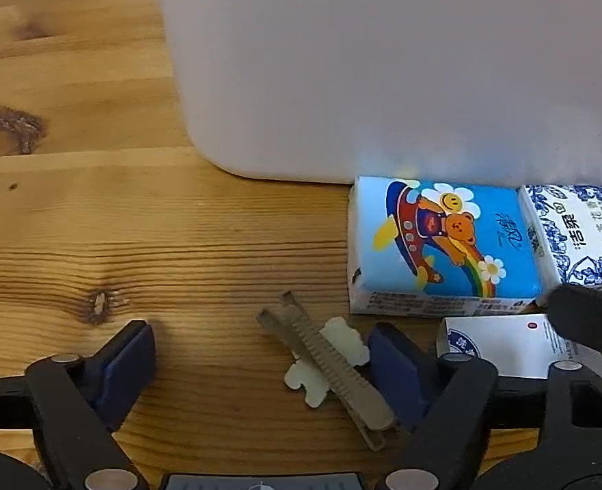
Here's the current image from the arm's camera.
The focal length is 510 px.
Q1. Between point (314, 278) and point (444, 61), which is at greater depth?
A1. point (314, 278)

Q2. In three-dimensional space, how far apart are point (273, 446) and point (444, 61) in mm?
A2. 123

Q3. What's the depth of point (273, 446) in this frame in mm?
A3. 146

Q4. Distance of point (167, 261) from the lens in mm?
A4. 178

